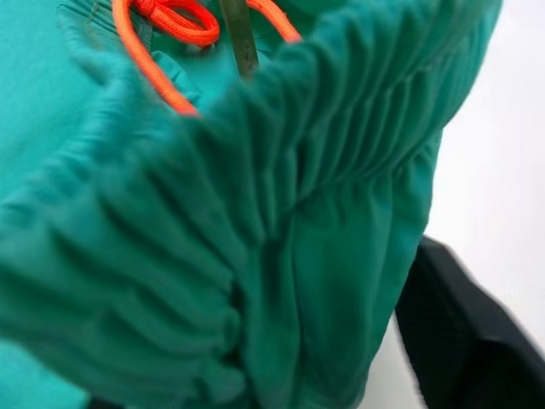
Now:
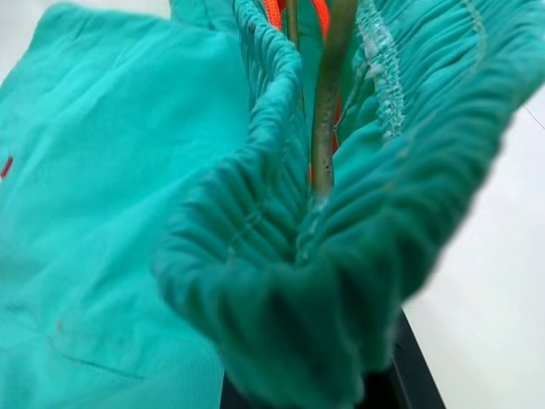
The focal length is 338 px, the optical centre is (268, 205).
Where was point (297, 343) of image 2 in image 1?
moved
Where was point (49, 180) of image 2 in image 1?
out of view
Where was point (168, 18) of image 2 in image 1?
out of view
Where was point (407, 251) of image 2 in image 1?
on the gripper
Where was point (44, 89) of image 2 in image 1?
out of view
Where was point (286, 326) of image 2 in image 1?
moved
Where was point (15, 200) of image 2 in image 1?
out of view
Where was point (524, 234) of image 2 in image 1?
out of view
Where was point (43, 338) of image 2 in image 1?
out of view
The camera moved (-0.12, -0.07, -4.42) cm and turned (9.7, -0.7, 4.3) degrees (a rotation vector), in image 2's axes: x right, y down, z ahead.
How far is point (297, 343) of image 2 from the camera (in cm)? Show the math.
Match in image 1: it moved, so can't triangulate
Depth ≈ 6.4 cm
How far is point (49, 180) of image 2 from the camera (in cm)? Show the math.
Match in image 1: out of view, so can't triangulate
Depth ≈ 17.4 cm
